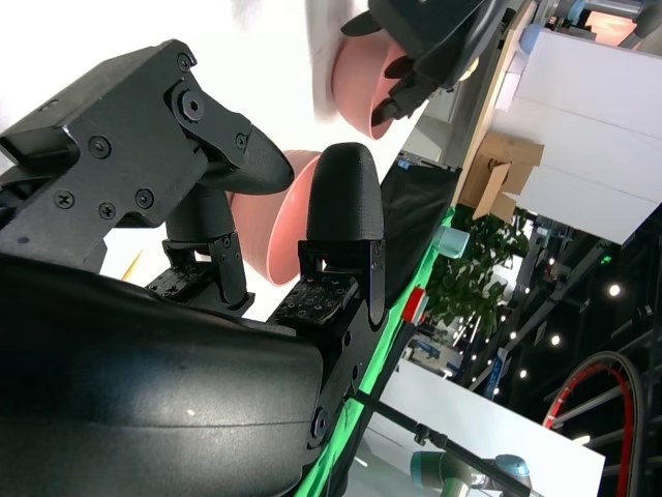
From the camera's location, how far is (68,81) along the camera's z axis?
0.588 feet

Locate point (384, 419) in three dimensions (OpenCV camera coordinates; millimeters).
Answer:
(335, 1123, 2706)

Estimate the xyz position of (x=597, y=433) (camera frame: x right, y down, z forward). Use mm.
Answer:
(2876, 1990, 4399)

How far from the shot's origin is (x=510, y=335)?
5.221 m

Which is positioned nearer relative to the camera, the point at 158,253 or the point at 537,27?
the point at 158,253

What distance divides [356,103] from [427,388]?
6.941ft

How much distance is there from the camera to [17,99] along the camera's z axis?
163 mm

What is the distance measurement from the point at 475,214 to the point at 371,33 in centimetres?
198.9

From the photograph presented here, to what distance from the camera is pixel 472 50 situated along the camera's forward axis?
0.994 ft

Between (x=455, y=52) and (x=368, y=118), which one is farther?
(x=368, y=118)

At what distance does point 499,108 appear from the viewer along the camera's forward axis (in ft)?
6.575

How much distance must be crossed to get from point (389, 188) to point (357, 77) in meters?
0.787

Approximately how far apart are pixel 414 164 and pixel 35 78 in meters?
1.094

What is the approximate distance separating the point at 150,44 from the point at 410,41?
0.466 ft

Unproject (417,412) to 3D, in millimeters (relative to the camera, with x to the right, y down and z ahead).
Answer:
(458, 885, 2229)

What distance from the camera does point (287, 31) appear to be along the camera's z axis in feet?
1.056

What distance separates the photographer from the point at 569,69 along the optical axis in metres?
1.784

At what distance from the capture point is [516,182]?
2212 millimetres

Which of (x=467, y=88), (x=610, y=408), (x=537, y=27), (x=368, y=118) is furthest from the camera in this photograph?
(x=610, y=408)

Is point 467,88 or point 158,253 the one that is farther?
point 467,88

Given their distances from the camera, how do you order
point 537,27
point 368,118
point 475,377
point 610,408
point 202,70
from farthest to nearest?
1. point 475,377
2. point 610,408
3. point 537,27
4. point 368,118
5. point 202,70

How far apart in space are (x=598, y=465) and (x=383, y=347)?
156.0cm

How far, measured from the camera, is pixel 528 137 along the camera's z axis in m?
2.095
